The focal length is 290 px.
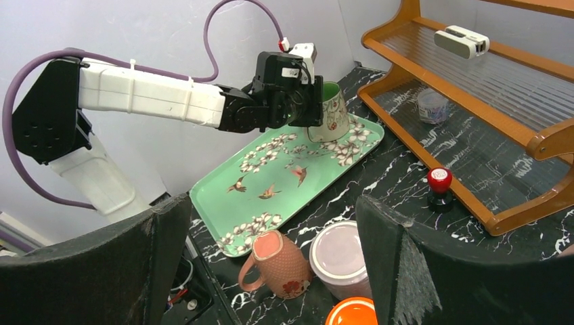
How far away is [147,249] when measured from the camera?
103 millimetres

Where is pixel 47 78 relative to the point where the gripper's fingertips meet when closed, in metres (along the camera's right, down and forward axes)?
(-0.270, -0.118, 0.187)

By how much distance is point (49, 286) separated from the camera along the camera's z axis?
6.0cm

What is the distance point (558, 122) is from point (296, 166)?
47.1cm

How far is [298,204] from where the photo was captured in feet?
2.020

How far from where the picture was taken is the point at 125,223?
10.1 cm

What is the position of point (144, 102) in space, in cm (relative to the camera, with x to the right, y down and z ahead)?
(-19.3, -8.5, 39.4)

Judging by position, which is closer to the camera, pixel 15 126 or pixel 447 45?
pixel 15 126

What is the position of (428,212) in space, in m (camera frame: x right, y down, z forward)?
(0.242, 0.081, 0.500)

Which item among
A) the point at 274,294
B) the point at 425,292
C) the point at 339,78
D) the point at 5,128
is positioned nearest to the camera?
the point at 425,292

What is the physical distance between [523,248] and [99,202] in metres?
0.609

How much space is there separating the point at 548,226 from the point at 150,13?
82.5cm

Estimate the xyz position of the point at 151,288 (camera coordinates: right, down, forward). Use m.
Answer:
(-0.049, 0.044, 0.106)

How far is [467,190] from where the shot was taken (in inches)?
18.56

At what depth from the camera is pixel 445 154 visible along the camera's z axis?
0.575m

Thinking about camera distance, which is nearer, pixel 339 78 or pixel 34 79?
pixel 34 79

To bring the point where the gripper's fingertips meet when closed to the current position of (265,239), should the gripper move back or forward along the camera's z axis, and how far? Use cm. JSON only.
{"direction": "forward", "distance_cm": 30.3}

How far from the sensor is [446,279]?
6.7cm

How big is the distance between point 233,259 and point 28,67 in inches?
17.17

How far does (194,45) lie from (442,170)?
611 mm

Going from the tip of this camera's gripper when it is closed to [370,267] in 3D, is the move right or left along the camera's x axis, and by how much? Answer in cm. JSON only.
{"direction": "right", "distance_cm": 4.3}

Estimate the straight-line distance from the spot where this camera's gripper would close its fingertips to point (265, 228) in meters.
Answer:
0.468

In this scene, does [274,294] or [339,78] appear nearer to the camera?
[274,294]

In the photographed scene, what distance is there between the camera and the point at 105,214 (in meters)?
0.438

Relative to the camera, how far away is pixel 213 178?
0.795 metres

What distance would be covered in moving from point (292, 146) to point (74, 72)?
506mm

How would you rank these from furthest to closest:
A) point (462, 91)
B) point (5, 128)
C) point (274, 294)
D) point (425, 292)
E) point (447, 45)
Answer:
point (447, 45)
point (274, 294)
point (462, 91)
point (5, 128)
point (425, 292)
